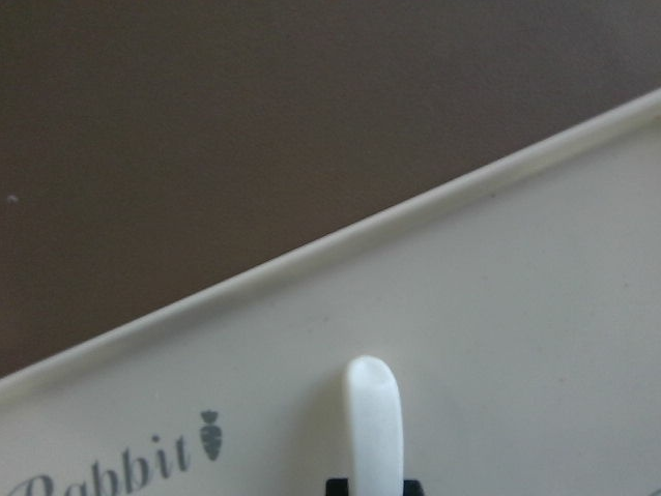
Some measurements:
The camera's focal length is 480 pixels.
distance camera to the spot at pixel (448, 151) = 6 inches.
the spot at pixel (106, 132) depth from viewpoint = 6 inches.
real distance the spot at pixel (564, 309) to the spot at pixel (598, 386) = 1 inch.
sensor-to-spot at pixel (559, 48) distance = 6 inches.
